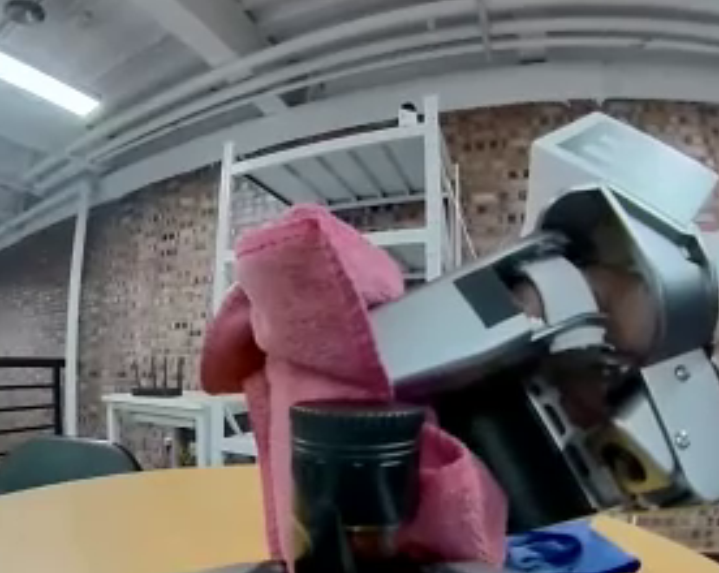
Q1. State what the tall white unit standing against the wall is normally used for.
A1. It is normally used for storing things on its shelves.

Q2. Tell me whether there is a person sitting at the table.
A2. No, nobody is sitting at the table.

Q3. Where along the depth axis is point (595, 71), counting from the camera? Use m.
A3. 1.92 metres

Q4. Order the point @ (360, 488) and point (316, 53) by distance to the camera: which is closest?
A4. The point @ (360, 488)

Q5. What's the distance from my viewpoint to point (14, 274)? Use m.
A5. 3.66 metres

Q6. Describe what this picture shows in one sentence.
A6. A metallic robotic gripper holds a pink cloth above a yellow table, with a black cylindrical object in front and a brick wall and white metal shelving behind.

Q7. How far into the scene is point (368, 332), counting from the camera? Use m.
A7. 0.12 metres

